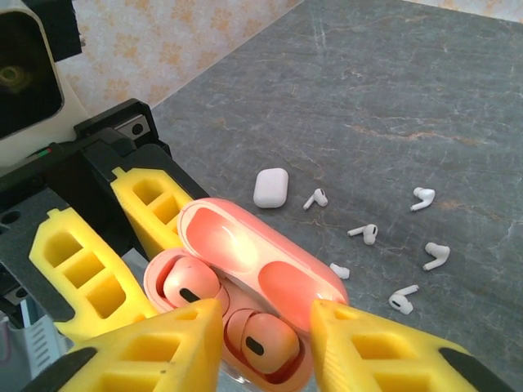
Operator: Which side should I shove the white earbuds located at (423, 198) from, right or left, so it slides out of the frame across the more distant side edge?
(A) right
(B) left
Robot: (A)
Operator: Would an arrow drawn from the gripper pointing away from the white earbuds located at (423, 198) aim to the left or right?
(A) right
(B) left
Robot: (B)
